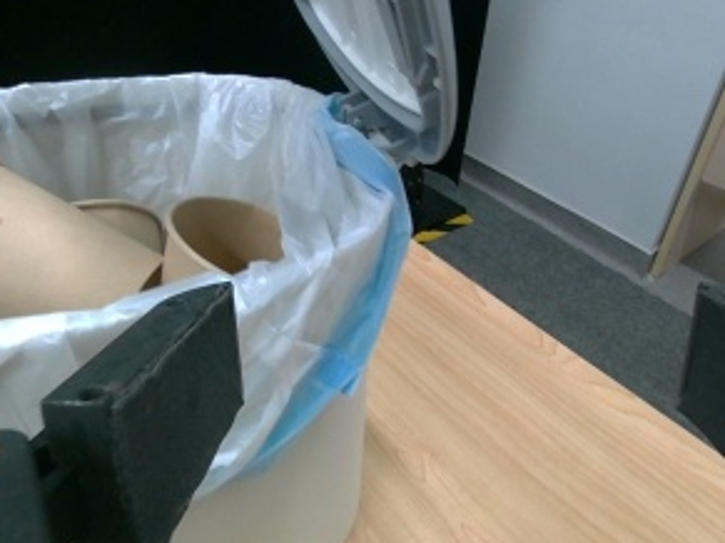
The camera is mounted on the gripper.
depth at the surface at (544,484) (cm):
37
the surface at (616,344) depth estimate (cm):
130
camera-to-surface at (576,140) distance (cm):
155
measured depth of the surface at (300,424) (cm):
19
nearer of the surface at (135,8) and the surface at (646,310):
surface at (135,8)
the surface at (576,140) / the surface at (135,8) distance (cm):
118
the surface at (658,225) depth (cm):
144
